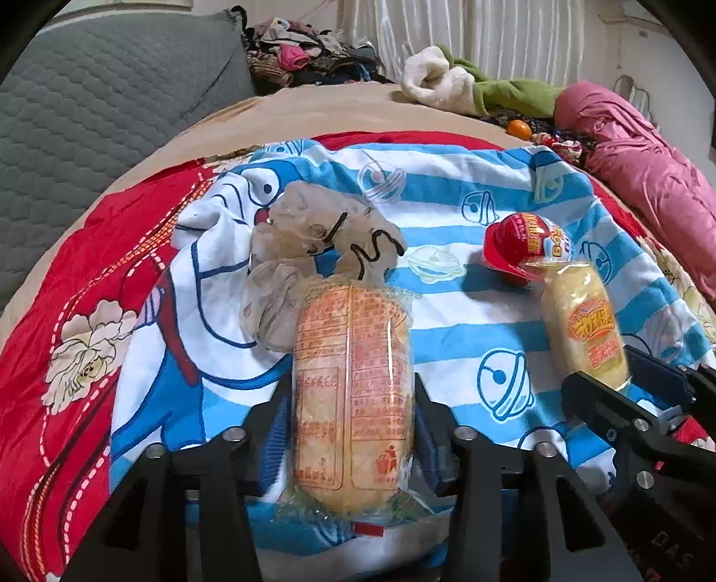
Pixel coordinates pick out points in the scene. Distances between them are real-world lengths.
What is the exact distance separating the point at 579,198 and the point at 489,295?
0.452 ft

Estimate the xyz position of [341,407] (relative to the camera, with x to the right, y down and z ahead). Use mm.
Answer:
(-5, 36, 82)

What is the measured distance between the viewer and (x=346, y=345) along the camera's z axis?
0.310 feet

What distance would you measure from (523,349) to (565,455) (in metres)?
0.065

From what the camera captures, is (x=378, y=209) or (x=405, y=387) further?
(x=378, y=209)

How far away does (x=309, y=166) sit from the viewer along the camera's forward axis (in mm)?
189

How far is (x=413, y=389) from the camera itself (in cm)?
9.4

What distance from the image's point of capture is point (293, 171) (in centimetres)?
18.5

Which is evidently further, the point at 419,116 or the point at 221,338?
the point at 419,116

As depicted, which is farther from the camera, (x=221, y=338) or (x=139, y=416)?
(x=221, y=338)

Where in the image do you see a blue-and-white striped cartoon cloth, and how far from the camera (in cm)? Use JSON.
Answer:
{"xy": [448, 315], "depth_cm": 15.1}

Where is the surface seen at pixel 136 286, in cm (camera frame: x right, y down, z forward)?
(-15.9, -0.6, 15.5)

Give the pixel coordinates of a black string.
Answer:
(333, 232)

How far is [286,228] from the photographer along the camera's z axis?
0.454 feet

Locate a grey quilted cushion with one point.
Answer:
(108, 111)

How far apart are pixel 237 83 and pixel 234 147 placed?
1.005 metres

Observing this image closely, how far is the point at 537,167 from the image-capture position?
0.635 ft

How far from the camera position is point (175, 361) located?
93 mm

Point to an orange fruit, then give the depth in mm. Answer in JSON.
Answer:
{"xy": [519, 129], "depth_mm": 548}

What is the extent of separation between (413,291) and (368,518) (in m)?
0.122

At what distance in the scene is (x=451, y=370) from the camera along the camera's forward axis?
128mm
